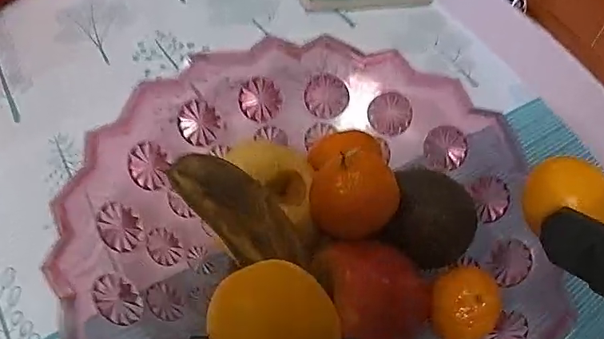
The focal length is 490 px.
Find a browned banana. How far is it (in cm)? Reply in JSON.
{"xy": [242, 206], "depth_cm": 21.4}
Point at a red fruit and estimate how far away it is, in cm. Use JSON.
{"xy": [378, 286], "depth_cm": 22.4}
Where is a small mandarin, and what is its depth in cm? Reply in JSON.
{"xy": [465, 305], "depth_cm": 22.3}
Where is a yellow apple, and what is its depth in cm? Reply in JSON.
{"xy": [270, 167], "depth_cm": 25.6}
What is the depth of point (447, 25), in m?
0.423
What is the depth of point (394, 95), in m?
0.302
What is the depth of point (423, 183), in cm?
25.2
